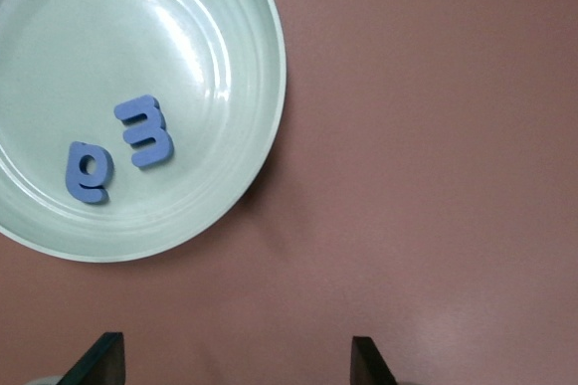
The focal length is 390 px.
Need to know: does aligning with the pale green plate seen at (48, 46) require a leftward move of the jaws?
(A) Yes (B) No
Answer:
(A) Yes
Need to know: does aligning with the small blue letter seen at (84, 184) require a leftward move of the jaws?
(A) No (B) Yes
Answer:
(B) Yes
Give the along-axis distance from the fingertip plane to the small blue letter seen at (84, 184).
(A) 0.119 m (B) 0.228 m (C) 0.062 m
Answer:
(C) 0.062 m
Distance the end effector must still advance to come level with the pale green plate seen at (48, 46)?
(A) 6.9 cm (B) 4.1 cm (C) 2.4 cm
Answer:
(A) 6.9 cm
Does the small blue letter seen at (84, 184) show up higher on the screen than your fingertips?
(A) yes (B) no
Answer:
(A) yes
